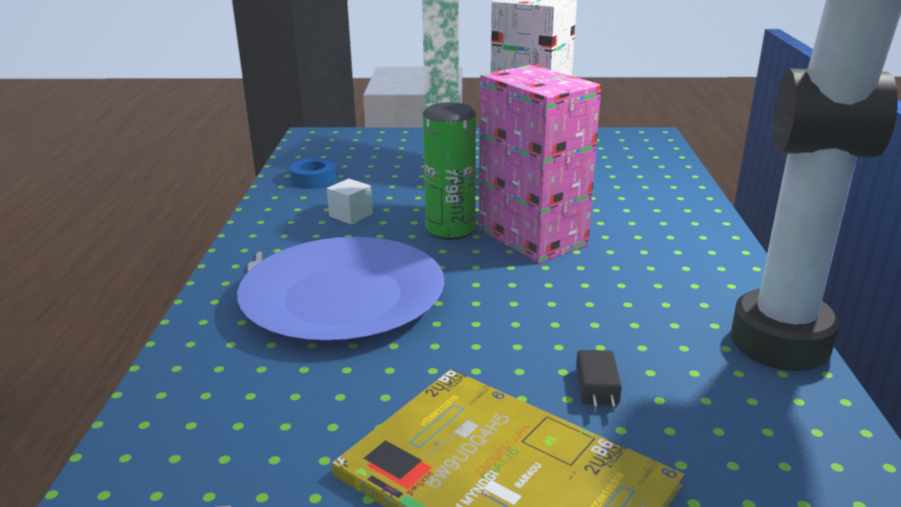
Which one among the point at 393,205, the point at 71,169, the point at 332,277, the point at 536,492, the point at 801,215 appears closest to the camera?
the point at 536,492

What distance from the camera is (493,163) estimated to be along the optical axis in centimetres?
77.5

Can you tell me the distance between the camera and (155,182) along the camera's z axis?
3414 mm

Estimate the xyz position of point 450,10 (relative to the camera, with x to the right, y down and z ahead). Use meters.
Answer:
(-0.001, -0.506, 1.613)

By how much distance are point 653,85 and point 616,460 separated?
4505 mm

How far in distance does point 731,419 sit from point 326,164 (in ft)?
1.909

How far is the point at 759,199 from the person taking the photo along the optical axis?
1088 millimetres

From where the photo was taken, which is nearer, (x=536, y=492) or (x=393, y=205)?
(x=536, y=492)

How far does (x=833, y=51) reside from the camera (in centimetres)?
49.9

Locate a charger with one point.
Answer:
(598, 378)

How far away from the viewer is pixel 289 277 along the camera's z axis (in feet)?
2.384

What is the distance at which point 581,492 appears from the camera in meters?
0.477

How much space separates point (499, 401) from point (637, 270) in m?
0.255

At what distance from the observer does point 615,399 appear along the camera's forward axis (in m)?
0.564

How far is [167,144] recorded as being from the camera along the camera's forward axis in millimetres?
3855

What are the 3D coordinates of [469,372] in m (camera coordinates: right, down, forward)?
(0.015, 0.093, 0.604)

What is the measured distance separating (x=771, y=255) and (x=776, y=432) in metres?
0.135

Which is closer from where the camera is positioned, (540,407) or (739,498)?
(739,498)
